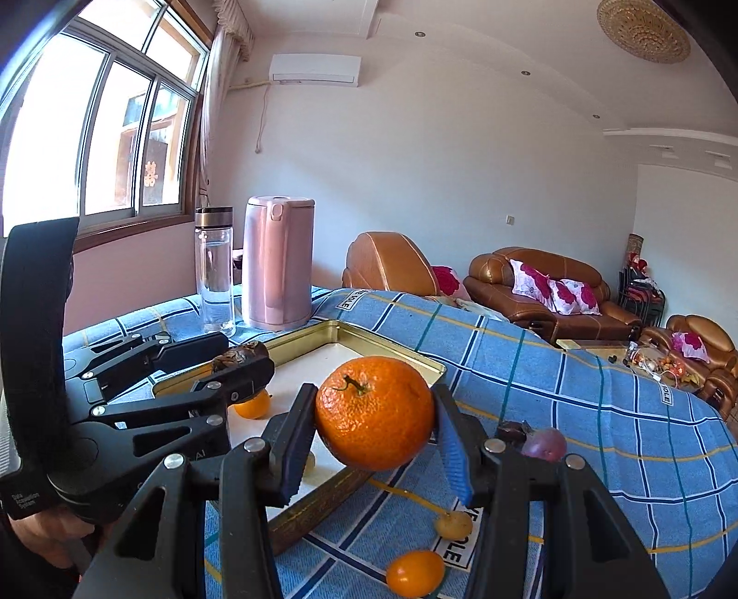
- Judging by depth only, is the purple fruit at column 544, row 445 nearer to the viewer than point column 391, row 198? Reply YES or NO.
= YES.
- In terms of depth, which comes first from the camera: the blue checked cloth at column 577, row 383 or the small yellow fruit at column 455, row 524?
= small yellow fruit
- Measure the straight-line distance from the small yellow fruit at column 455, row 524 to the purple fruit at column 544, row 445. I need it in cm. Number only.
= 12.4
